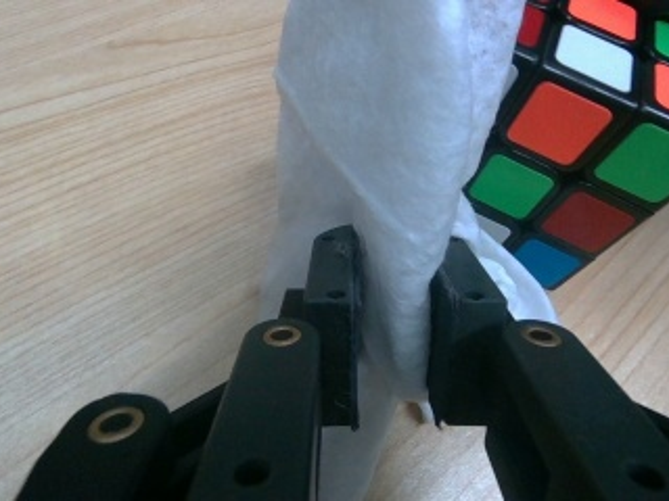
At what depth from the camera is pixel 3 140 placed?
0.124 metres

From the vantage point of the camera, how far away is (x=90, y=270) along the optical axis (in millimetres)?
110

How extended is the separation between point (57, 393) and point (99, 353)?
1.1 cm

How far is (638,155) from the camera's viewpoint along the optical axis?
0.252 ft

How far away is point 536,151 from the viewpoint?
0.267 ft

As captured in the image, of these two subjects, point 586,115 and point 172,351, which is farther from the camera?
point 172,351

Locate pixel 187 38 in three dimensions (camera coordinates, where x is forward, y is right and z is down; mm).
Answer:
(153, -50, -72)

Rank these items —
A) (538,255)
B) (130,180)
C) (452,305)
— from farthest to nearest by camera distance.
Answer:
(130,180) → (538,255) → (452,305)

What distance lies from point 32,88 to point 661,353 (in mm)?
195

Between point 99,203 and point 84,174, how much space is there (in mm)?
11

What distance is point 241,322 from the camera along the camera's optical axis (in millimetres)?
109

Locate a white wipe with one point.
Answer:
(381, 157)

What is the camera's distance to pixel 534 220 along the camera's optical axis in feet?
0.303

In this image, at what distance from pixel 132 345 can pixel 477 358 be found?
0.077 m

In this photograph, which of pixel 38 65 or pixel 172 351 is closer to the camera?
pixel 172 351

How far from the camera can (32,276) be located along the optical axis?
10.7 centimetres

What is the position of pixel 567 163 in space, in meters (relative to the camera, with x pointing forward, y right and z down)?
(0.081, 0.042, -0.016)

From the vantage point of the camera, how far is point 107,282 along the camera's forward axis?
0.109m
